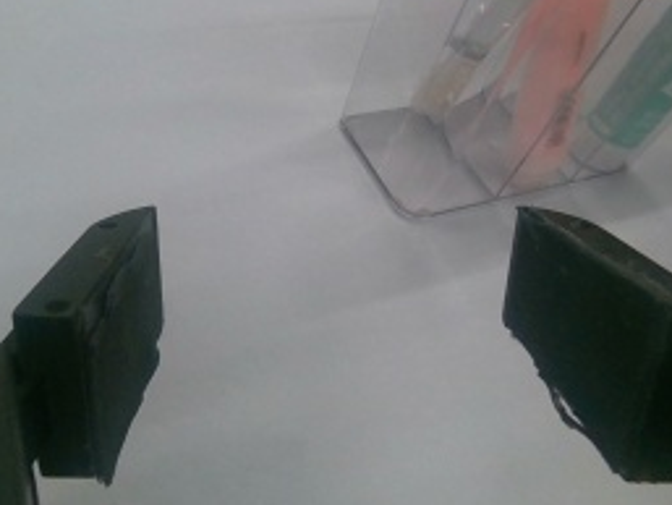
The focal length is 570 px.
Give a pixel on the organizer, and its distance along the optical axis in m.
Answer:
[417, 174], 0.205 m

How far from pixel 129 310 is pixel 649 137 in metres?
0.240

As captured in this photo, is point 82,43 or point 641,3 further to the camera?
point 82,43

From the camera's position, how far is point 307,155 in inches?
8.81

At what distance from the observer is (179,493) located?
13.8cm

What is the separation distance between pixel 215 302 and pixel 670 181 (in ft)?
0.723

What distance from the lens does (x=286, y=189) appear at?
0.210 m

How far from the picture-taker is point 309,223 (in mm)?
203

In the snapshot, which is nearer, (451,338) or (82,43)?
(451,338)

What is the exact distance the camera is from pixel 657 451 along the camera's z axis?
79mm

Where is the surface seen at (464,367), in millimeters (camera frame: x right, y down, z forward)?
(39, 36, 184)

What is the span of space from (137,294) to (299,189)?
131mm

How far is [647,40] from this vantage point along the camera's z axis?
0.601 feet

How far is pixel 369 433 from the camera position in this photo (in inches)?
6.38

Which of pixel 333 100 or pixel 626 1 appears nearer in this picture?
pixel 626 1

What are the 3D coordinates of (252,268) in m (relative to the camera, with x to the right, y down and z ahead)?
(-0.028, 0.005, 0.185)

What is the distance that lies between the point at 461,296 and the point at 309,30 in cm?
15.8

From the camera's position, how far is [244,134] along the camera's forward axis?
0.729ft
